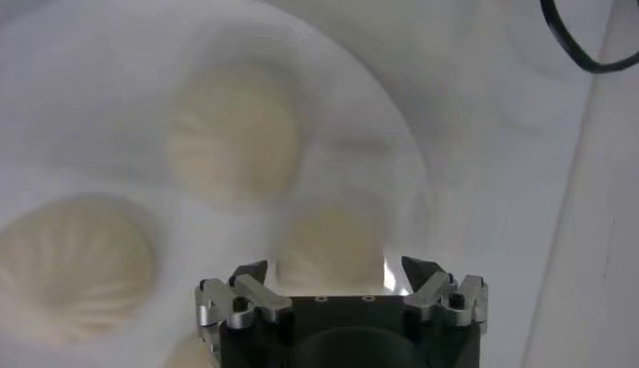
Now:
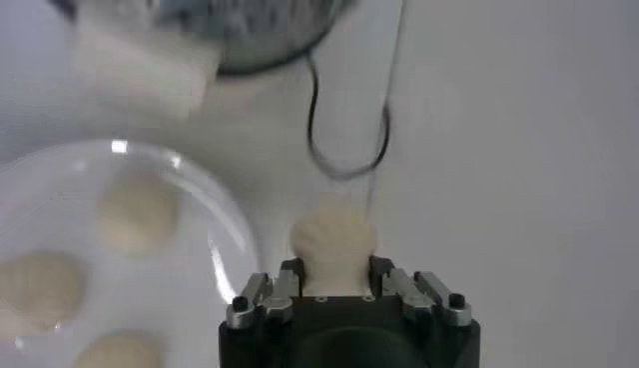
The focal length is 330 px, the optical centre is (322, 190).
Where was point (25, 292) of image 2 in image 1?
[71, 266]
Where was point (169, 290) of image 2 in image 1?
[288, 267]
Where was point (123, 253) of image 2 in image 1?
[216, 205]
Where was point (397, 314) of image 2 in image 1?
on the gripper
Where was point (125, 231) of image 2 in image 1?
[218, 167]
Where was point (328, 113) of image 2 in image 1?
out of view
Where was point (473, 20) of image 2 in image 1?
out of view
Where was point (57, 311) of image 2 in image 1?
[122, 298]
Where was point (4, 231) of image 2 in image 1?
[24, 162]
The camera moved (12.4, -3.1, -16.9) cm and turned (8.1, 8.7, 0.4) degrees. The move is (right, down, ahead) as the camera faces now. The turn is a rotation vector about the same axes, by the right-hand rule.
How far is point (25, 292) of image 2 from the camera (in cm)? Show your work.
Same point in image 1: (71, 266)
Lens distortion: small
Without the rotation = (71, 266) rotated by (-8.1, -8.7, -0.4) degrees = (-34, 335)
Disparity in x = -34 - 25 = -59 px
Pixels from centre = -34 - 322 = -356 px
Depth = (focal length * move right - pixels from centre * move ahead) / disparity = (330 * 12.4 - (-356) * (-16.9)) / (-59) = (4092 - 6016.4) / (-59) = -1924.4 / (-59) = 32.6 cm
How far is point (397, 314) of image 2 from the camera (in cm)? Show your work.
Same point in image 1: it moves with the camera, so can't triangulate
Depth by eye: about 15.1 cm
